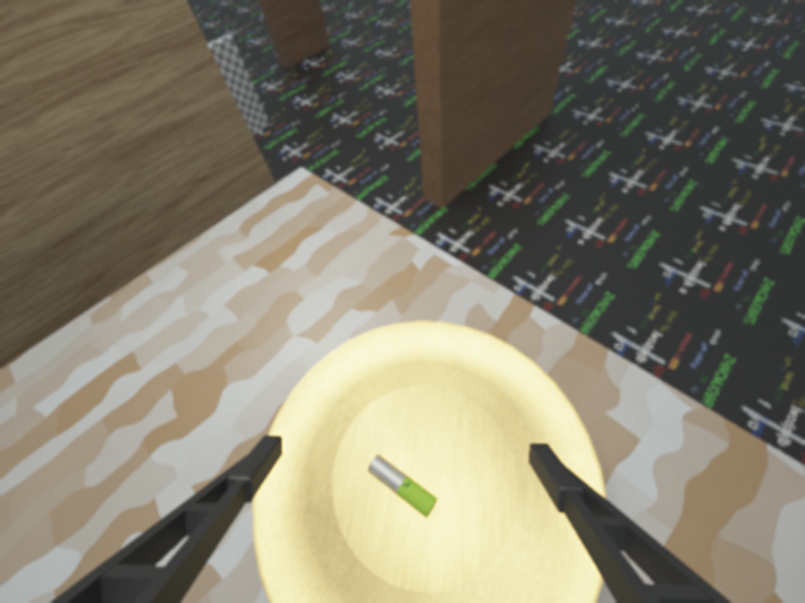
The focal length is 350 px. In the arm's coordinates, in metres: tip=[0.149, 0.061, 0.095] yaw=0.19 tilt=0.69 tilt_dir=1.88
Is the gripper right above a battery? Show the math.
Battery: at (403, 486)
Spot straight below the gripper: (424, 488)
Offset right in the picture ≈ -0.013 m
Offset up in the picture ≈ 0.001 m
Picture right, in the arm's axes = (cos(yaw), sin(yaw)) = (cos(0.19), sin(0.19)) = (0.982, 0.189)
Picture up, in the arm's axes = (-sin(yaw), cos(yaw)) = (-0.189, 0.982)
Move = offset right × picture right + offset up × picture up = -0.013 × (0.982, 0.189) + 0.001 × (-0.189, 0.982) = (-0.013, -0.001) m
New position = tip + move = (0.149, 0.061) + (-0.013, -0.001) = (0.136, 0.060) m
Distance to move = √((-0.013)² + (-0.001)²) = 0.013 m
Lined up (within 0.02 m)? 0.013 < 0.02, so yes
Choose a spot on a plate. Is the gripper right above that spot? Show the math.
Plate: at (447, 443)
Spot straight below the gripper: (424, 488)
Offset right in the picture ≈ 0.017 m
Offset up in the picture ≈ 0.031 m
Picture right, in the arm's axes = (cos(yaw), sin(yaw)) = (cos(0.19), sin(0.19)) = (0.982, 0.189)
Picture up, in the arm's axes = (-sin(yaw), cos(yaw)) = (-0.189, 0.982)
Move = offset right × picture right + offset up × picture up = 0.017 × (0.982, 0.189) + 0.031 × (-0.189, 0.982) = (0.011, 0.034) m
New position = tip + move = (0.149, 0.061) + (0.011, 0.034) = (0.160, 0.095) m
Distance to move = √(0.011² + 0.034²) = 0.036 m
Lined up (within 0.02 m)? 0.036 ≥ 0.02, so no
